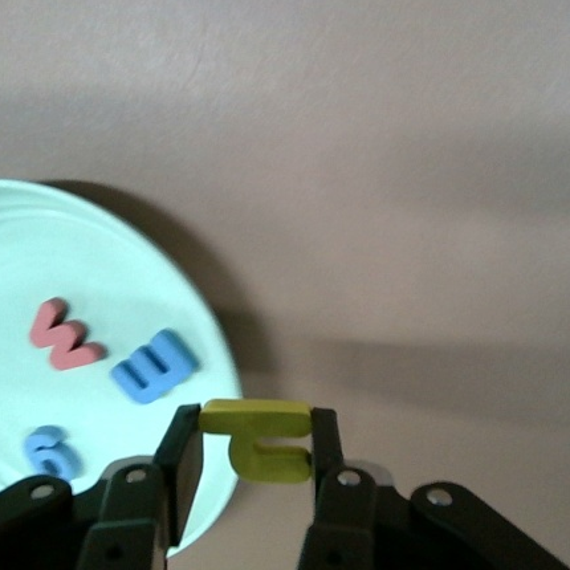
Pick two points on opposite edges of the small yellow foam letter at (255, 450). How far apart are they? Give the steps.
Actual size: about 2.4 cm
Opposite edges: (255, 399), (255, 481)
Size in the image = 481 - 399 = 82 px
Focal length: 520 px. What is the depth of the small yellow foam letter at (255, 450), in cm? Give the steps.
Depth = focal length * actual size / size in the image = 520 * 2.4 / 82 = 15.2 cm
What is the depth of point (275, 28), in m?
0.20
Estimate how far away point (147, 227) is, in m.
0.23
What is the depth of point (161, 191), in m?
0.22
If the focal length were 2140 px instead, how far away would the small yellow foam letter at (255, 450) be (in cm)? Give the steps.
Depth = focal length * actual size / size in the image = 2140 * 2.4 / 82 = 62.6 cm
